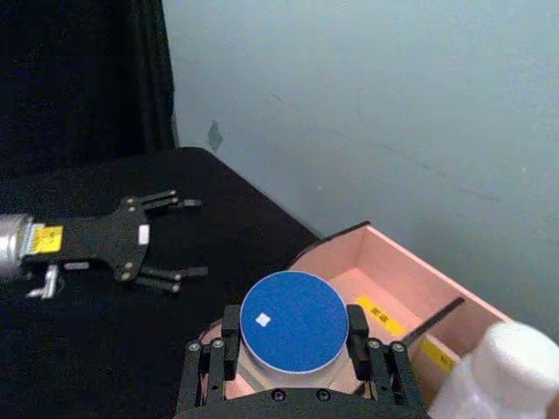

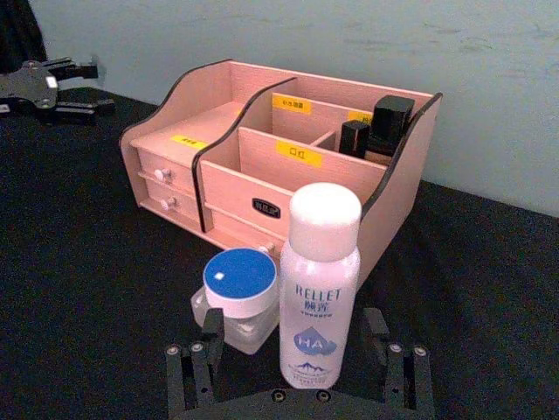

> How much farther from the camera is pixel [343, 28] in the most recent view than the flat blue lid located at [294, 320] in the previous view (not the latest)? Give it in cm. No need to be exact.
30 centimeters.
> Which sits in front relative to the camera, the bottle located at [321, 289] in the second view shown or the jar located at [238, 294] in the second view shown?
The bottle.
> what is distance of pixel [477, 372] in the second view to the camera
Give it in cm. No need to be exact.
25 centimeters.
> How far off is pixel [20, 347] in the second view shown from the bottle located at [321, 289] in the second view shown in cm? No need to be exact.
25 centimeters.
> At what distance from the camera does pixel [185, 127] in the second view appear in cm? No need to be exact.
41 centimeters.
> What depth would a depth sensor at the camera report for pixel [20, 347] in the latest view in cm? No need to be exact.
27 centimeters.
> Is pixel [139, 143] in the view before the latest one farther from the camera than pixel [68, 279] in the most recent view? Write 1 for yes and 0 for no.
1
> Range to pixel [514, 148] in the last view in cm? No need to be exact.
40 centimeters.
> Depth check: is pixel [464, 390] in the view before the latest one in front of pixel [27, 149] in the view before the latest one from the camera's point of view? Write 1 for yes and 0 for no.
1
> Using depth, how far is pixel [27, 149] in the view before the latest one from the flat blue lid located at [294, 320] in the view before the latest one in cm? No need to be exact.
81 centimeters.
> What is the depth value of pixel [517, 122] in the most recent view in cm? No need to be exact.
39 centimeters.
